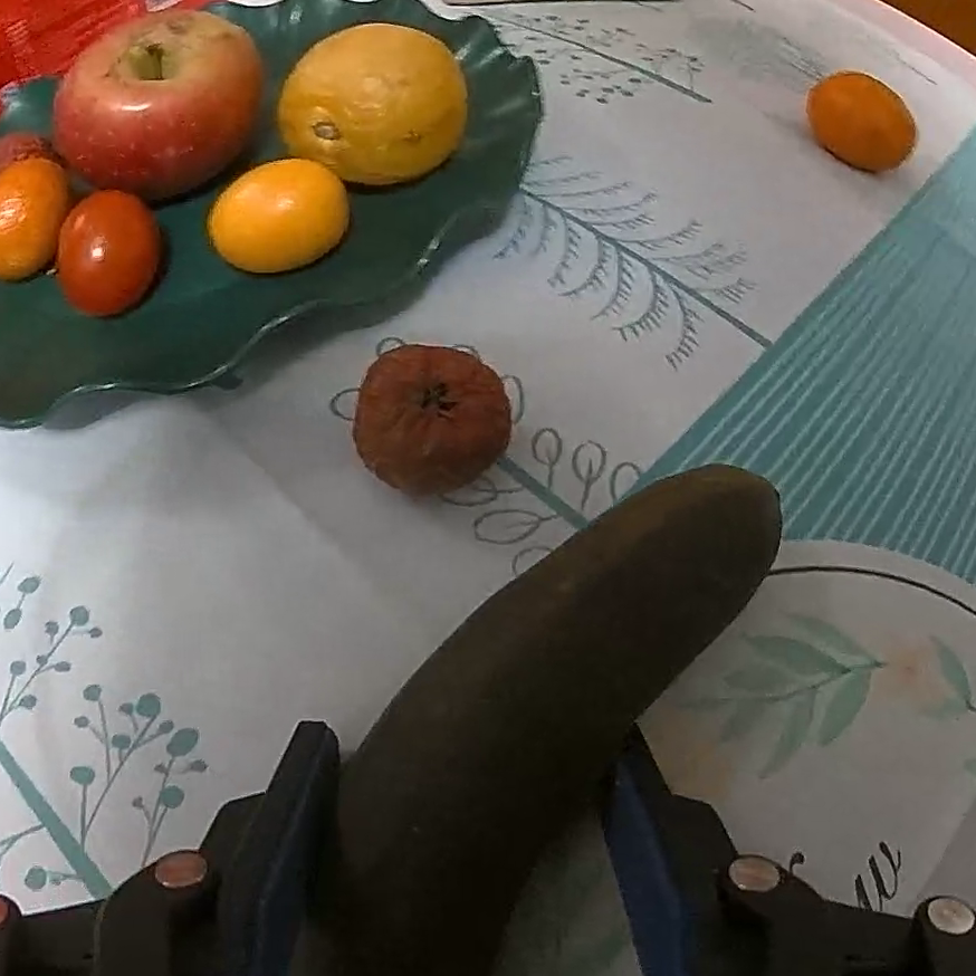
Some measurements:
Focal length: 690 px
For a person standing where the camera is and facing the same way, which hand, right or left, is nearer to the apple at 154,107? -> left
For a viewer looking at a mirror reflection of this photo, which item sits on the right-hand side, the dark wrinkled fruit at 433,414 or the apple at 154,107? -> the apple
